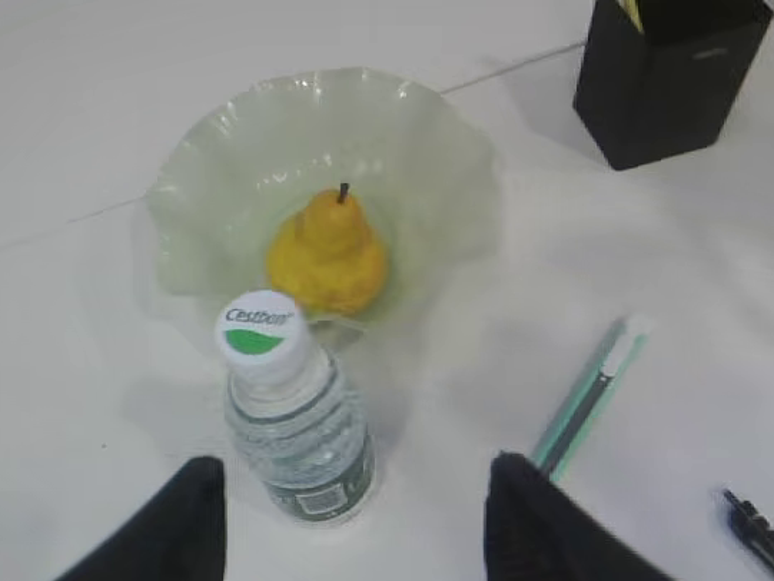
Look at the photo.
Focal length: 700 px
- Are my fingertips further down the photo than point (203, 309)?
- yes
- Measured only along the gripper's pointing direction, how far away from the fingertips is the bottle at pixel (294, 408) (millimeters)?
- 137 millimeters
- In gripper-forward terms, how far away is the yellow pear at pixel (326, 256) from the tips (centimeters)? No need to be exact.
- 29 centimeters
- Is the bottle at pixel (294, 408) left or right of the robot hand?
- left
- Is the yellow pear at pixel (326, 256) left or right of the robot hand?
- left
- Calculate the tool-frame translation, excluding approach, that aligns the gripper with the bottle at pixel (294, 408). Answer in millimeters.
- 21 millimeters to the left and 55 millimeters down
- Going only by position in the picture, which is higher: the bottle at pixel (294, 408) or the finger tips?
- the bottle at pixel (294, 408)
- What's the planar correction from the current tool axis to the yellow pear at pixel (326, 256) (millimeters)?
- 13 millimeters to the left and 37 millimeters down
